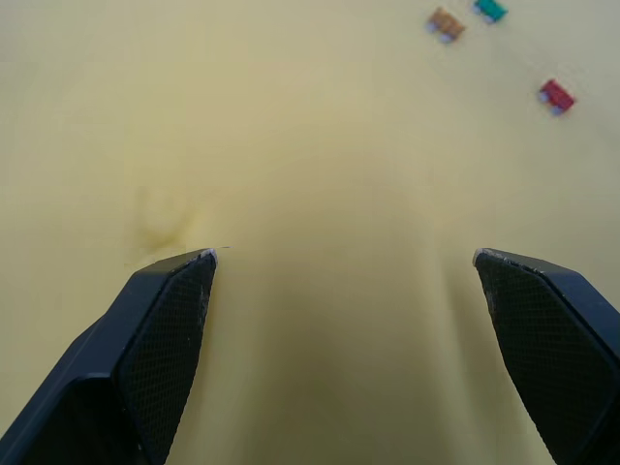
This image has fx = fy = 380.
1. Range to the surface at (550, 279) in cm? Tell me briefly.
Depth: 7.1 centimeters.
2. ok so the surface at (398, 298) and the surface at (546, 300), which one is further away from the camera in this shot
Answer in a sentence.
The surface at (398, 298) is the more distant one.
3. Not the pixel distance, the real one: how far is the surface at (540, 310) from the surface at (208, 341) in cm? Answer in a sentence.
It comes to 7.5 centimeters.
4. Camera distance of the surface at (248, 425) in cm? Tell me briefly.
Somewhere near 8.6 centimeters.
